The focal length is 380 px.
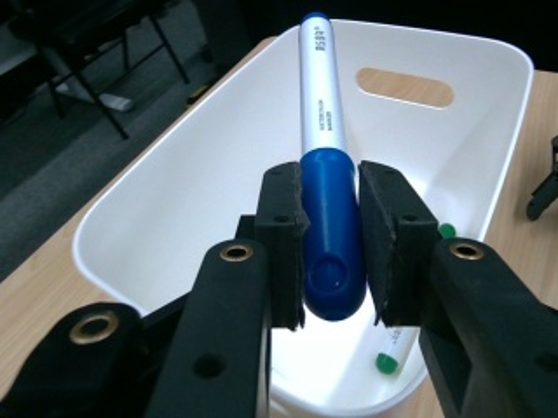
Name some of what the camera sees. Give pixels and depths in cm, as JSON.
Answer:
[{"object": "marker", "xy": [326, 201], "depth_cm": 10.8}, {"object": "bin", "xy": [197, 175], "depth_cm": 26.8}]

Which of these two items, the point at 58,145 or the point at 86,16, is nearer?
the point at 86,16

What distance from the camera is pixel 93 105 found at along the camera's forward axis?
190.7cm

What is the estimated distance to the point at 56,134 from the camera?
5.911 ft

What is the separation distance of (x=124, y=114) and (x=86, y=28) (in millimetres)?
413

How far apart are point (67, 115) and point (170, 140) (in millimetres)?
1942

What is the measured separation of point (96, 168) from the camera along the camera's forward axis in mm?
1591

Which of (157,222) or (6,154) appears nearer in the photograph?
(157,222)

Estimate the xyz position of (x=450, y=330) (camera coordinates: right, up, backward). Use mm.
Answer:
(34, -24, -72)

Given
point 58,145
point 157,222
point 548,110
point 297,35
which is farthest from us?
point 58,145

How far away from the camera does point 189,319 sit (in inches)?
2.42

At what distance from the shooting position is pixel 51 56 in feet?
5.928

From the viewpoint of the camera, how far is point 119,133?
171.0 centimetres

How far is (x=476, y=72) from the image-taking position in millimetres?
256

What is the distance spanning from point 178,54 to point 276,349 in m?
2.101

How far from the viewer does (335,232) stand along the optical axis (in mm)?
101

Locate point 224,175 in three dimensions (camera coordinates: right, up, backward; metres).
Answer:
(-0.041, 0.026, -0.293)

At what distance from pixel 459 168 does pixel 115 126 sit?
1.614m
